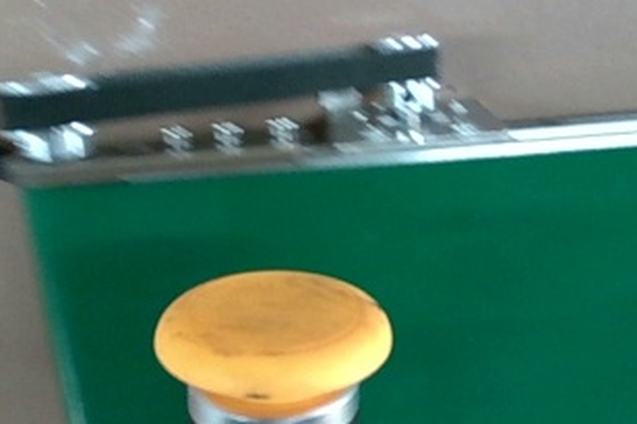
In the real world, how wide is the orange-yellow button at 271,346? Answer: I'd put it at 3.8 centimeters.
